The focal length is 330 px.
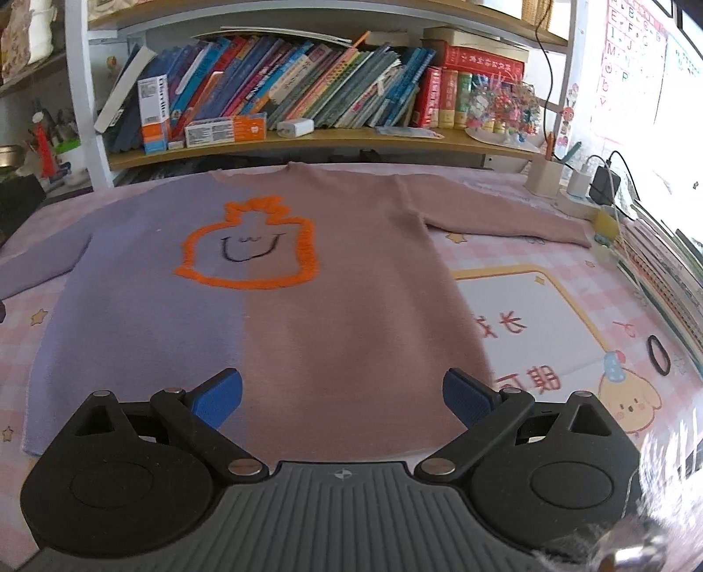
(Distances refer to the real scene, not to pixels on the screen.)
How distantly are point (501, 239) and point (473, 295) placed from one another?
133mm

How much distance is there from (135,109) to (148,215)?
303 millimetres

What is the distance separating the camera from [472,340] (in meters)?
0.234

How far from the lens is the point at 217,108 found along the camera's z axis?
51.1 cm

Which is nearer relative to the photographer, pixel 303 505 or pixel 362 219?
pixel 303 505

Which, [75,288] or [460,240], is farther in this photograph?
[460,240]

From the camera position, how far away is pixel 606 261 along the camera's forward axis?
361 millimetres

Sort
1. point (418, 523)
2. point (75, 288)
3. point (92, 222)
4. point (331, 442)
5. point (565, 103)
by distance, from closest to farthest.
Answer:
point (418, 523)
point (331, 442)
point (75, 288)
point (92, 222)
point (565, 103)

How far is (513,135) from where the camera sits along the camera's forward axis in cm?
59.6

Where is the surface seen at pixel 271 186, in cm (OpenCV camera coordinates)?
(-9.8, -15.0, 43.6)

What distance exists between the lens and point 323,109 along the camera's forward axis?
550 mm

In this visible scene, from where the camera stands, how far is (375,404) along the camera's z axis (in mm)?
199

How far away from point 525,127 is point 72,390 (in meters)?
0.848

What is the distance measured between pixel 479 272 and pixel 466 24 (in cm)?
56.0

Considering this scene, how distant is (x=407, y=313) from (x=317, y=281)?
8.3 cm

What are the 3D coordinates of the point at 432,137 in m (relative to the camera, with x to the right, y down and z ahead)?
(0.171, -0.293, 0.554)

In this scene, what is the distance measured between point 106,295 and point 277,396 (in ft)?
0.663

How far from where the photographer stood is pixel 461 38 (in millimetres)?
467

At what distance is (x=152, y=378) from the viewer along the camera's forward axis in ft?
0.643

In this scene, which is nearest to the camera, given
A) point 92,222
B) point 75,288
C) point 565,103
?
point 75,288

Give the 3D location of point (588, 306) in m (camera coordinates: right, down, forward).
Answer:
(0.273, 0.014, 0.288)

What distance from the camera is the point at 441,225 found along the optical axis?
374 millimetres
